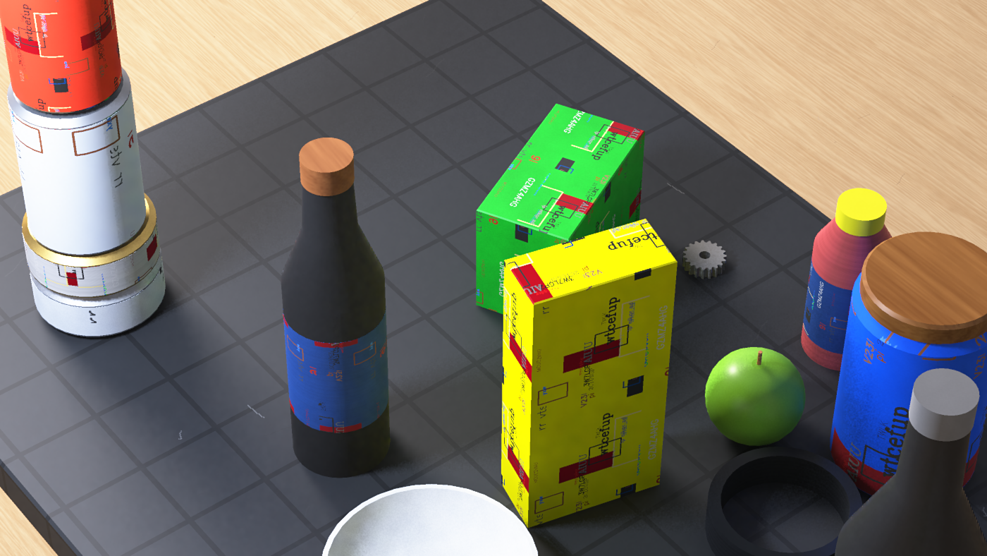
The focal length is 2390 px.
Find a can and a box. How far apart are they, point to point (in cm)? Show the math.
Can: pixel (81, 173), depth ~ 144.5 cm
Box: pixel (585, 370), depth ~ 135.4 cm
Offset in the image plane ~ 32.2 cm
Depth offset = 144.5 - 135.4 = 9.1 cm
Total distance = sqrt(offset in the image plane**2 + depth offset**2) = sqrt(32.2**2 + 9.1**2) = 33.5 cm
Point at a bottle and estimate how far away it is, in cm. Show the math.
Pixel: (335, 324)
Opposite edges: (282, 309), (385, 305)
Size in the image = sqrt((385 - 282)**2 + (309 - 305)**2) = 103 px
Real size ~ 5.9 cm
Depth = focal length * real size / size in the image = 2390 * 5.9 / 103 = 136.9 cm
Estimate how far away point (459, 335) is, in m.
1.55
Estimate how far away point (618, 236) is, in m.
1.34
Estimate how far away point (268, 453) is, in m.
1.47
